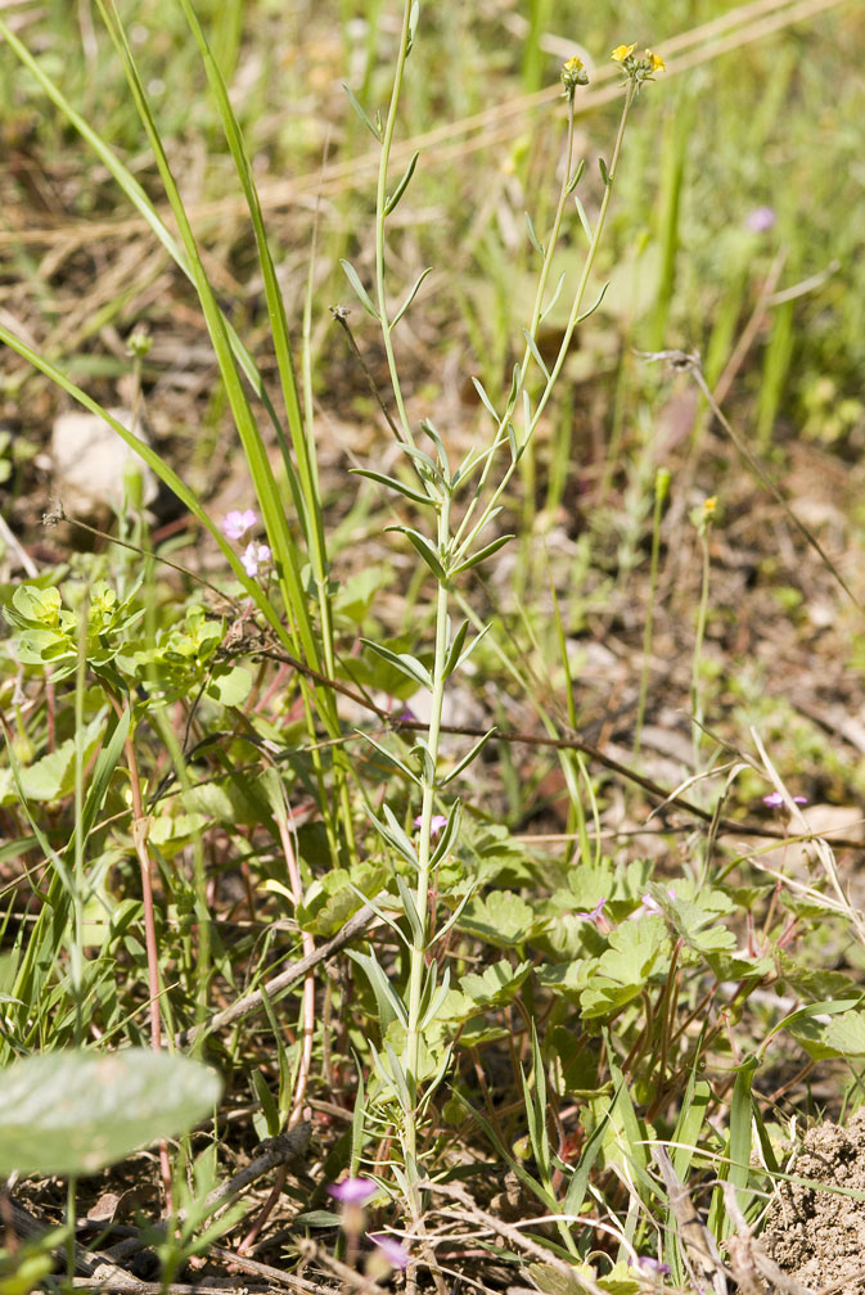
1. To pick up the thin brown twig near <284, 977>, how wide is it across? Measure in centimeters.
0.4 centimetres.
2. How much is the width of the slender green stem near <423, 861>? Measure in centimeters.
0.3 centimetres.
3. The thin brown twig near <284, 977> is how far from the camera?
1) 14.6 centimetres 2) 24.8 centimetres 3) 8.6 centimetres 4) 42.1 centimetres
4
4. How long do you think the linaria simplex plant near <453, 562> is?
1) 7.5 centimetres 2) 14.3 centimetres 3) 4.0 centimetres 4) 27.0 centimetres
4
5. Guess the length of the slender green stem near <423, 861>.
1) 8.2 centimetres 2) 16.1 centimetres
2
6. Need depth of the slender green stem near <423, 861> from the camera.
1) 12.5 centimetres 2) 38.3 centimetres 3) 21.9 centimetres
2
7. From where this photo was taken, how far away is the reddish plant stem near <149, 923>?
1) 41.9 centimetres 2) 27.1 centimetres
1
